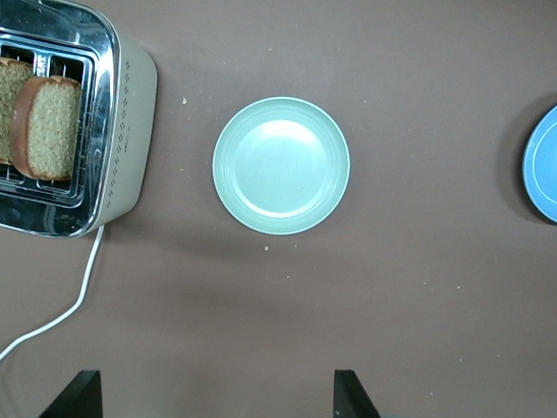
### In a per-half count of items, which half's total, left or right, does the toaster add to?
left

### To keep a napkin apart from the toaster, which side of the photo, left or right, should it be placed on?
right

